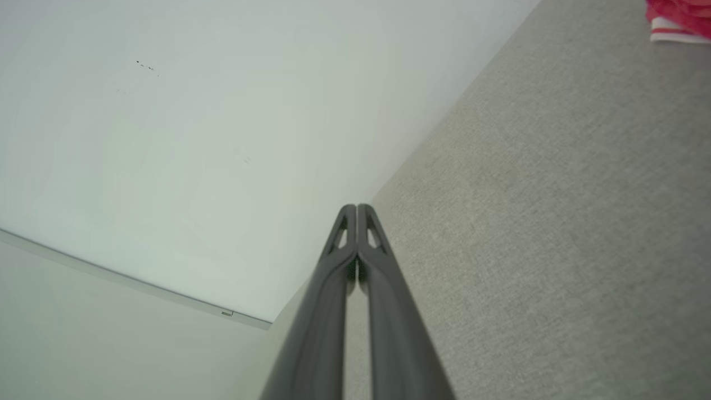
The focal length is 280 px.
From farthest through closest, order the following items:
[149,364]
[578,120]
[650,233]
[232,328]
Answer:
[232,328] > [149,364] > [578,120] > [650,233]

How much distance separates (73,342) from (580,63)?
1.199 metres

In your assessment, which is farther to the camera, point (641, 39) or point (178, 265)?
point (178, 265)

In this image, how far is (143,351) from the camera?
0.840 m

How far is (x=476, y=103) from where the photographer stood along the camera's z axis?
0.323m

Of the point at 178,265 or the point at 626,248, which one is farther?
the point at 178,265

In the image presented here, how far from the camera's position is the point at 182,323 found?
0.957 meters

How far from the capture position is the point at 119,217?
75.3cm

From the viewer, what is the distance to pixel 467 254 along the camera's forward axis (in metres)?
0.223

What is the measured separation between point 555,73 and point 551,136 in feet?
0.227

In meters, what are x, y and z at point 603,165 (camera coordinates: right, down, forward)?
(0.152, -0.021, 0.164)

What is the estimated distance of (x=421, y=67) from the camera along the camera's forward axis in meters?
0.524

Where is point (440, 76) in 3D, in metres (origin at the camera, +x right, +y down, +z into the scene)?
(0.166, -0.241, 0.531)

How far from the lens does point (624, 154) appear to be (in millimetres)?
157

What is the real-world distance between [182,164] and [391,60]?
535 millimetres

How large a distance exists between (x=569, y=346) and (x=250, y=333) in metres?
1.145

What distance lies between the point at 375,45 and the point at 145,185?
0.652m

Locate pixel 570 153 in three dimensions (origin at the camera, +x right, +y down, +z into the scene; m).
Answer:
(0.148, -0.033, 0.187)

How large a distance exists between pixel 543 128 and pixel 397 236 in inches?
7.20

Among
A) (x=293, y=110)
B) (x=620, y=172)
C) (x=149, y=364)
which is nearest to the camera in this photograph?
(x=620, y=172)

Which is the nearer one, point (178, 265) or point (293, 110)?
point (293, 110)

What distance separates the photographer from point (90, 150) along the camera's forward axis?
24.70 inches

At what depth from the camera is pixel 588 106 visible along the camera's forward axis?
19.0 cm
